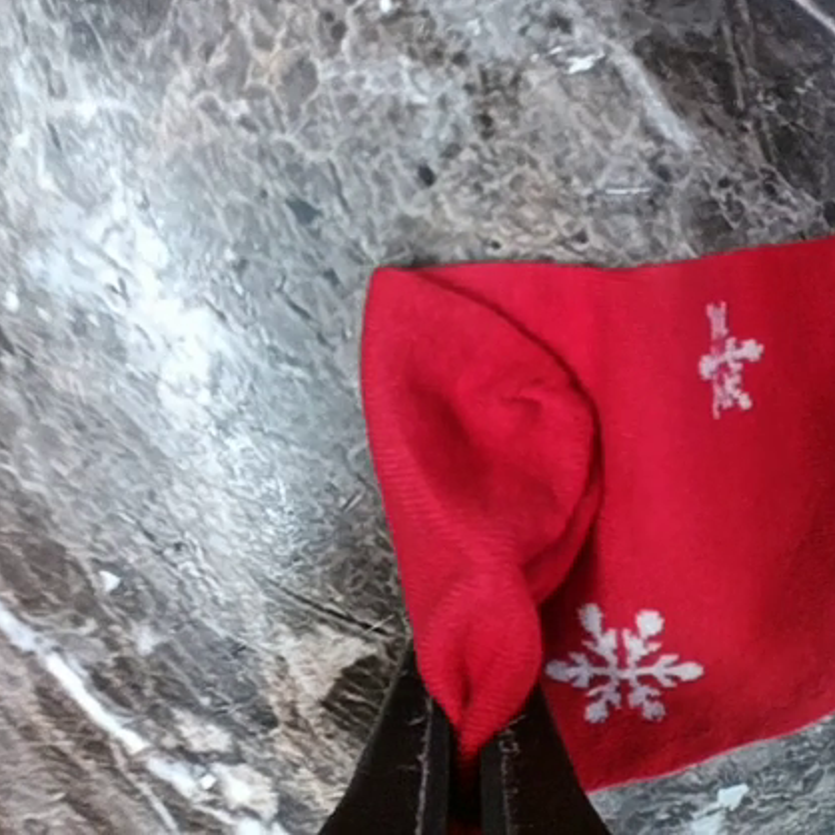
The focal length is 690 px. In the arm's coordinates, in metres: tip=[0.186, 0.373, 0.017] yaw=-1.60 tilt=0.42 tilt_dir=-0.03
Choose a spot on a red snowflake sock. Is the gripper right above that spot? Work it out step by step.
Red snowflake sock: at (724, 496)
Spot straight below the gripper: (461, 702)
Offset right in the picture ~ 0.035 m
Offset up in the picture ~ 0.033 m
Picture right, in the arm's axes = (cos(yaw), sin(yaw)) = (cos(-1.60), sin(-1.60)) = (-0.029, -1.000)
Picture up, in the arm's axes = (-sin(yaw), cos(yaw)) = (1.000, -0.029)
Move = offset right * picture right + offset up * picture up = 0.035 * (-0.029, -1.000) + 0.033 * (1.000, -0.029) = (0.032, -0.036) m
New position = tip + move = (0.186, 0.373) + (0.032, -0.036) = (0.218, 0.337) m
Length of the move = sqrt(0.032**2 + (-0.036)**2) = 0.048 m
Lined up (within 0.02 m)? 0.048 >= 0.02, so no
